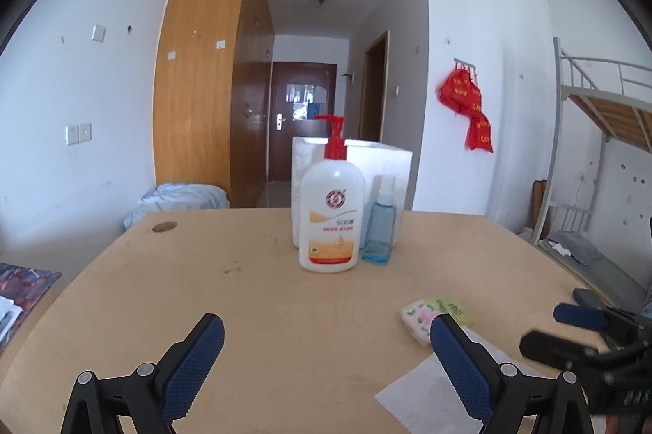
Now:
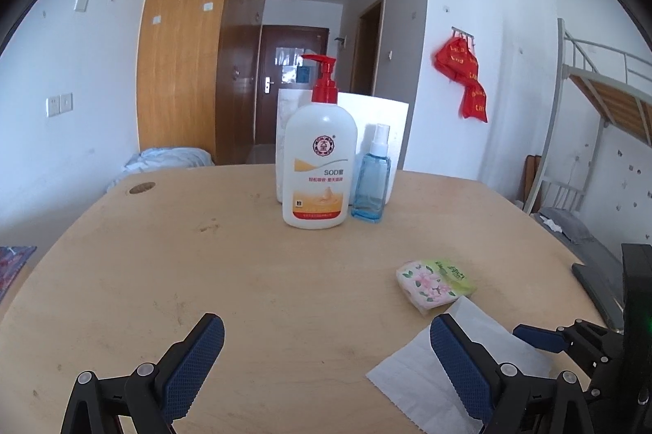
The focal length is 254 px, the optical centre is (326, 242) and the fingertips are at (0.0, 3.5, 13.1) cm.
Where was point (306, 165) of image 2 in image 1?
[320, 216]
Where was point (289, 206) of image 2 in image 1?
[305, 252]
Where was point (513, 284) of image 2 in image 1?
[513, 315]
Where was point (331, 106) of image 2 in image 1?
[342, 162]
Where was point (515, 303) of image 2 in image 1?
[515, 332]
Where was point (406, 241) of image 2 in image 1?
[412, 280]
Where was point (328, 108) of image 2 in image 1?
[338, 164]
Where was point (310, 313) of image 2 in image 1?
[325, 347]
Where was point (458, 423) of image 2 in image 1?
out of view
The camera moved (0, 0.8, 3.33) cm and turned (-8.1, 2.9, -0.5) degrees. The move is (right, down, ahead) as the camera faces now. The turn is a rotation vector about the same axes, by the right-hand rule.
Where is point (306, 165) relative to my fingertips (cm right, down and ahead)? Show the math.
Match in image 1: (320, 216)
Lens distortion: too large to triangulate
Depth ≈ 25.6 cm
Right of the camera ≈ -2.1 cm
Down from the camera ≈ -8.1 cm
Offset = (right, down, depth) - fingertips = (-2.1, -8.1, 25.6) - (0.0, 3.5, 13.1) = (-2.1, -11.6, 12.5) cm
Between the fingers? no
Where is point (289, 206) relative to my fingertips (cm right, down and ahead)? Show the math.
Match in image 1: (305, 252)
Lens distortion: small
Without the rotation = (305, 252) rotated by (8.1, -2.9, 0.5) degrees = (292, 216)
Shift in y = 216 - 206 = 10 px
Pixels from centre = 216 - 242 = -26 px
Depth = (focal length * move down - pixels from centre * move ahead) / shift = (254 * 0.8 - (-26) * 3.33) / 10 = (203.2 - (-86.58)) / 10 = 289.78 / 10 = 29.0 cm
Right of the camera ≈ -4.2 cm
Down from the camera ≈ -4.3 cm
Offset = (right, down, depth) - fingertips = (-4.2, -4.3, 29.0) - (0.0, 3.5, 13.1) = (-4.2, -7.8, 15.9) cm
Between the fingers? no
